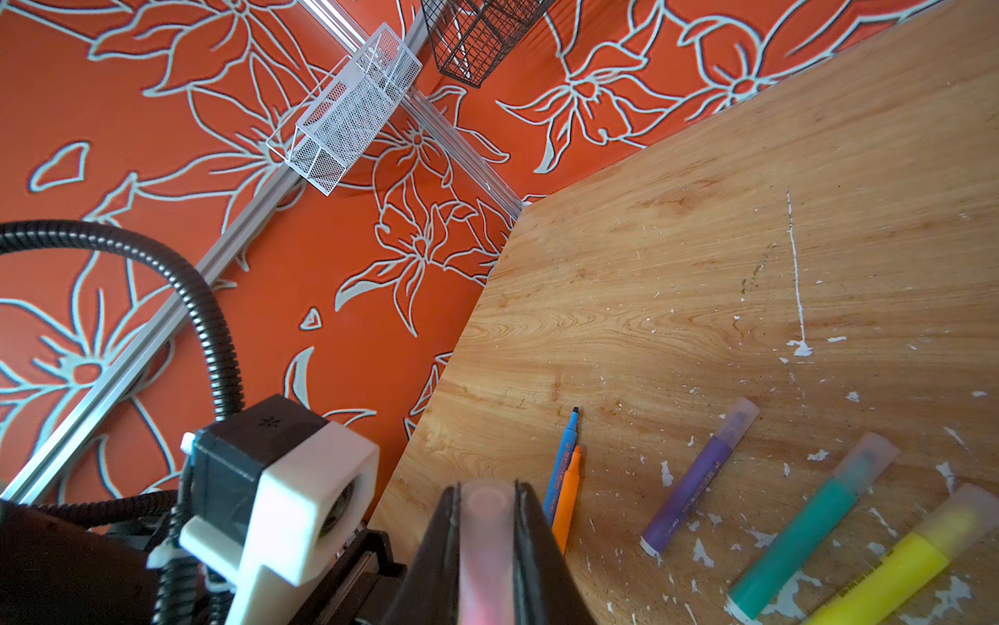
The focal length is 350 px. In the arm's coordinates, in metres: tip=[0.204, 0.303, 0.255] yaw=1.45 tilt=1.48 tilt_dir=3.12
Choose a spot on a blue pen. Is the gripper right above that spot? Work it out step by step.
Blue pen: at (563, 465)
Spot straight below the gripper: (484, 502)
Error right in the image ≈ -0.124 m (measured in the arm's xy plane; from this camera angle, the point appears right of the landing spot)
Error up in the image ≈ 0.161 m
Image right, in the arm's axes = (cos(yaw), sin(yaw)) = (cos(1.45), sin(1.45)) = (0.121, 0.993)
Image up, in the arm's axes = (-sin(yaw), cos(yaw)) = (-0.993, 0.121)
Move = error right × image right + error up × image up = -0.124 × (0.121, 0.993) + 0.161 × (-0.993, 0.121) = (-0.175, -0.104) m
New position = tip + move = (0.204, 0.303) + (-0.175, -0.104) = (0.029, 0.199) m
Distance to move = √((-0.175)² + (-0.104)²) = 0.204 m
Lined up (within 0.02 m)? 0.204 ≥ 0.02, so no
